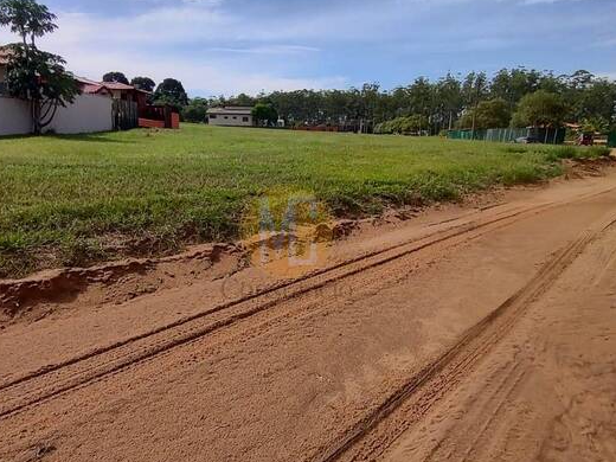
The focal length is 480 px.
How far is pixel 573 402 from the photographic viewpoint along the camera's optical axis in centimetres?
293

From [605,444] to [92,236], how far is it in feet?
14.6

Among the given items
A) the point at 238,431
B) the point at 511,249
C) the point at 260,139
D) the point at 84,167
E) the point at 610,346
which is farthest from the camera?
the point at 260,139

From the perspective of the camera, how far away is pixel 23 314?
354 cm

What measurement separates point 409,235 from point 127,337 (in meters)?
4.24

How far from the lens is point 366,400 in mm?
2843

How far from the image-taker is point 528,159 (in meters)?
16.6

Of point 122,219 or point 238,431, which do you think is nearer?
point 238,431

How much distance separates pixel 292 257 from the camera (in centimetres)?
522

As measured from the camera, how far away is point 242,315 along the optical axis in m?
3.80

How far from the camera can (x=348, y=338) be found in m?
3.62

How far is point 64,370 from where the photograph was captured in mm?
2909

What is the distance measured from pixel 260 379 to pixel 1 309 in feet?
6.93

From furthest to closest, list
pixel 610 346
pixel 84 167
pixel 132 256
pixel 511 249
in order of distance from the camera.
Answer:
pixel 84 167 → pixel 511 249 → pixel 132 256 → pixel 610 346

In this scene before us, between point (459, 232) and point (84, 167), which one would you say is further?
point (84, 167)

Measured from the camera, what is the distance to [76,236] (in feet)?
15.3

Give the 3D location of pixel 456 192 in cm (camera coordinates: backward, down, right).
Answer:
(-948, -75, 289)

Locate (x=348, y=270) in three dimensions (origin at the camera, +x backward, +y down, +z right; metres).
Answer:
(-4.97, 0.41, 0.42)

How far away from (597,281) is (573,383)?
2282mm

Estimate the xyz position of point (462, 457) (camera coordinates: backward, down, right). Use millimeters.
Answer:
(-2427, 1144, 777)

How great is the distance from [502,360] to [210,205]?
3923mm

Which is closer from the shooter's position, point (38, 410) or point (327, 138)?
point (38, 410)

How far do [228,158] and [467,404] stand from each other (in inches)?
384
